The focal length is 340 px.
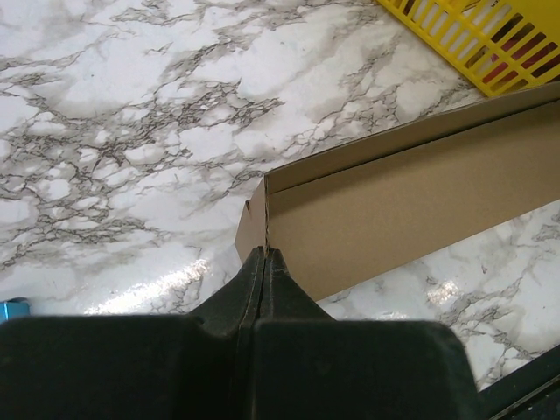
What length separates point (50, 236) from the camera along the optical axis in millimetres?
329

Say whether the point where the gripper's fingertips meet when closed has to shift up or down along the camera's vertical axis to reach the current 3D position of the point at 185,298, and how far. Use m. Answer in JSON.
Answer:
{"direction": "down", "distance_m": 0.064}

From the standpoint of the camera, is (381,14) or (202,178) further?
(381,14)

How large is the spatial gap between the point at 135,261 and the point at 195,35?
270 mm

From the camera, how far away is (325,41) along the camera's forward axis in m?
0.428

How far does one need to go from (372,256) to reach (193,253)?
207 millimetres

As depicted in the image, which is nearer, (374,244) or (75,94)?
(374,244)

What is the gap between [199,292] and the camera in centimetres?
33.8

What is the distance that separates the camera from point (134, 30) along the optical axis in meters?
0.392

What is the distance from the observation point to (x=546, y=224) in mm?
416

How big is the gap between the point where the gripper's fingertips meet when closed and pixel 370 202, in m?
0.074

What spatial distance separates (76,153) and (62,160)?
15 mm

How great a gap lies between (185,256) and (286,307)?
27.9cm

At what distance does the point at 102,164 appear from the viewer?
0.352 metres

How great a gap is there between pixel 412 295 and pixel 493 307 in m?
0.097

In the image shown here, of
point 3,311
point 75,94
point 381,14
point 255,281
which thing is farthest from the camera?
point 381,14

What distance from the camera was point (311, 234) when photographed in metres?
0.186

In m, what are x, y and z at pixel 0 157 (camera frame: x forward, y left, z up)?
(0.338, 0.282, 0.057)

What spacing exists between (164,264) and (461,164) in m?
0.274

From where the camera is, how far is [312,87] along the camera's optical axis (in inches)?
16.15

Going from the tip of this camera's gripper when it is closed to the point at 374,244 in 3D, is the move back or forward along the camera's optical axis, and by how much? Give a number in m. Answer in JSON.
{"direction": "forward", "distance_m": 0.045}

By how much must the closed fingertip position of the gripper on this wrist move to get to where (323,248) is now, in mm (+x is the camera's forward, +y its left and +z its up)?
(38, -29, 0)

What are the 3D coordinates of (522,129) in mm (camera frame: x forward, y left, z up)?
(203, -144, 51)

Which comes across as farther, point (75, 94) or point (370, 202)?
point (75, 94)

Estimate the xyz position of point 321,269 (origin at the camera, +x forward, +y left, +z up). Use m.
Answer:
(0.187, -0.021, -0.030)

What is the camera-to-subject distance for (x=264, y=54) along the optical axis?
411mm

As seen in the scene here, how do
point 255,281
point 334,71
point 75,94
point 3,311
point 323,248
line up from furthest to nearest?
point 334,71, point 75,94, point 3,311, point 323,248, point 255,281
